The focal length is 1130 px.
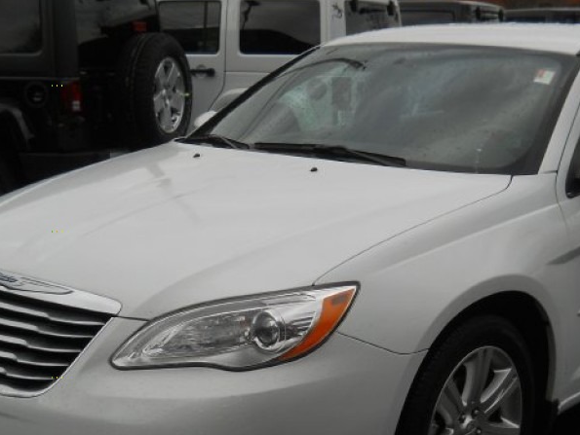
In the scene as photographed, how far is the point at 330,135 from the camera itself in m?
4.37

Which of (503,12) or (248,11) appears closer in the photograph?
(248,11)

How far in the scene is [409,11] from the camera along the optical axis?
16767 millimetres

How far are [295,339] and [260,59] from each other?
8.91 meters

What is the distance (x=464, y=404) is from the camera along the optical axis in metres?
3.39

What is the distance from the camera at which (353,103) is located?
4515 mm

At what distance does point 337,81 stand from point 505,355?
65.0 inches

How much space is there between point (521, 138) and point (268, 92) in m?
1.40

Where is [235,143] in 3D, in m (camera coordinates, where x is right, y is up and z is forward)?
(-0.22, 0.30, 4.63)

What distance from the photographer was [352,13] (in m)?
11.9

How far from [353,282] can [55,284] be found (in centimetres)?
82

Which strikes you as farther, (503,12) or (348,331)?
(503,12)

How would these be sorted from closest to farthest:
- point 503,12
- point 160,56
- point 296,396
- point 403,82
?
point 296,396 → point 403,82 → point 160,56 → point 503,12

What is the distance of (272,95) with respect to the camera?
496cm

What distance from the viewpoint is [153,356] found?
295cm

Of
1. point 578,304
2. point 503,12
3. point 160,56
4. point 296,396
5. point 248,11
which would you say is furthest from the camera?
point 503,12

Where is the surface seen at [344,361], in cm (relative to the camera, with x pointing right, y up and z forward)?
(14, -38, 297)

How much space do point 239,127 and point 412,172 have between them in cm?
114

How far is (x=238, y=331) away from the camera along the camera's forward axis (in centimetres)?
296

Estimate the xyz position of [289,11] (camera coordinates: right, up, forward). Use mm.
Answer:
(-6, 2100, 11631)

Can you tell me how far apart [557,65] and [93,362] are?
224 cm

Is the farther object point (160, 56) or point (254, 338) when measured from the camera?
point (160, 56)

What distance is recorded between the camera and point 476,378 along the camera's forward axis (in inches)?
134
